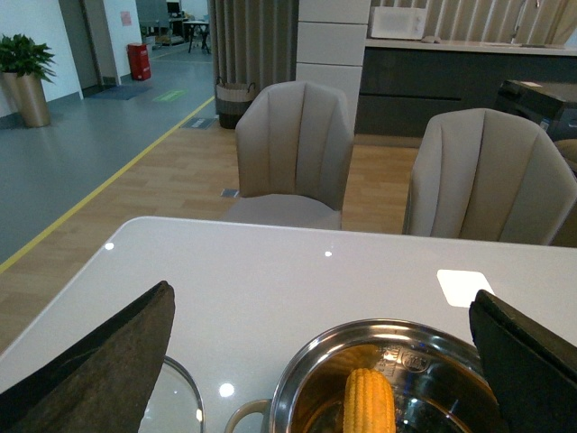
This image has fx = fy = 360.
> Measure how far the pot at <306, 379> sits above or below the gripper's centerline in the wrist view. Measure in millimetres. Reply in plain English.
Estimate: 221 millimeters down.
